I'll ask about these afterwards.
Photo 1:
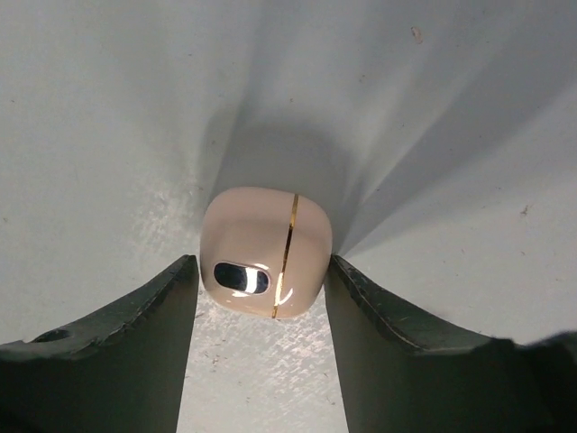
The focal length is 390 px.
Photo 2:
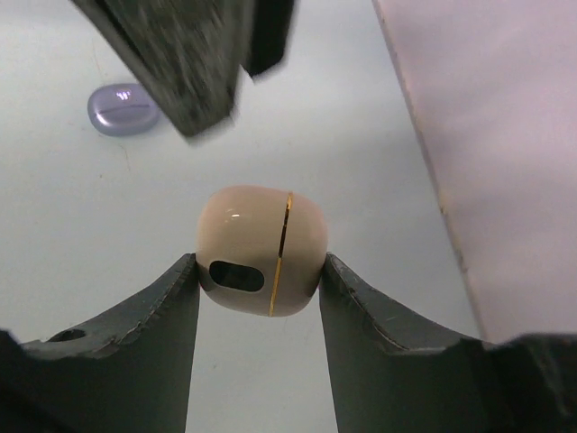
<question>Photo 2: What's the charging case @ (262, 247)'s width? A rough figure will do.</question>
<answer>About 0.04 metres</answer>
